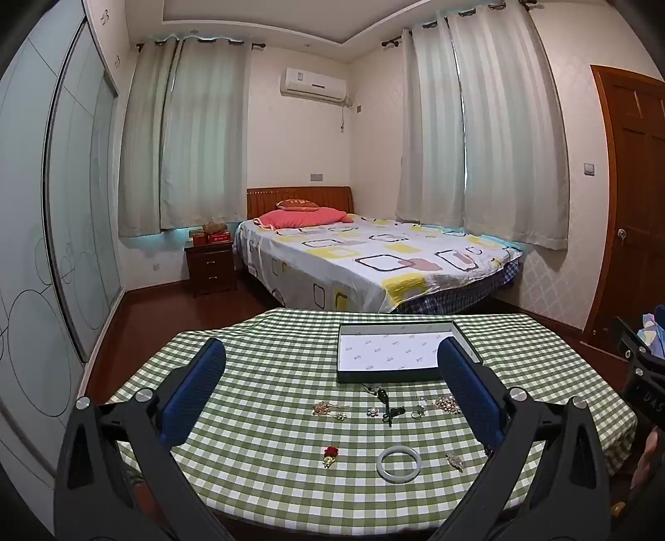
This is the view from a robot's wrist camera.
distance from camera to the red brooch at (330, 455)? -> From the look of it, the red brooch at (330, 455) is 0.327 meters from the camera.
Which one is less deep in the scene, the checked tablecloth at (266, 366) or the spot at (437, 138)? -> Between the checked tablecloth at (266, 366) and the spot at (437, 138), the lens is nearest to the checked tablecloth at (266, 366).
Order the spot at (255, 475) and the spot at (173, 243) by distance to the camera: which is closest? -> Out of the spot at (255, 475) and the spot at (173, 243), closest to the camera is the spot at (255, 475).
Which would the camera see as farther away: the spot at (231, 100) or the spot at (544, 177)? -> From the camera's viewpoint, the farther of the spot at (231, 100) and the spot at (544, 177) is the spot at (231, 100).
Along the viewing direction, how far away is the spot at (517, 378)? -> From the viewpoint of this photo, the spot at (517, 378) is 0.446 meters away.
So how far away from us is the spot at (397, 418) in this picture? -> The distance between the lens and the spot at (397, 418) is 0.401 meters.
